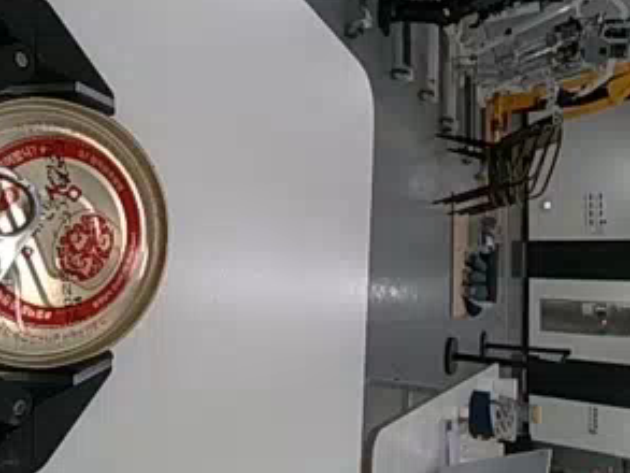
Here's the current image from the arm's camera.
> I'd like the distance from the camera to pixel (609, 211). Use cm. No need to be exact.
The distance from the camera to pixel (609, 211) is 730cm.
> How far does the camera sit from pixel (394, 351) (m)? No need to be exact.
Pixel (394, 351) sits 3.06m from the camera.
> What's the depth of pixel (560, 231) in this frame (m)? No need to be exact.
Relative to the camera, pixel (560, 231) sits at a depth of 7.63m.
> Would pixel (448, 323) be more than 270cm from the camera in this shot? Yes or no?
yes
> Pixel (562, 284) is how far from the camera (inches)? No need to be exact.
Pixel (562, 284) appears at a camera distance of 300in.
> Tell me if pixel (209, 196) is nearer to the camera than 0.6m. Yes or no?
yes
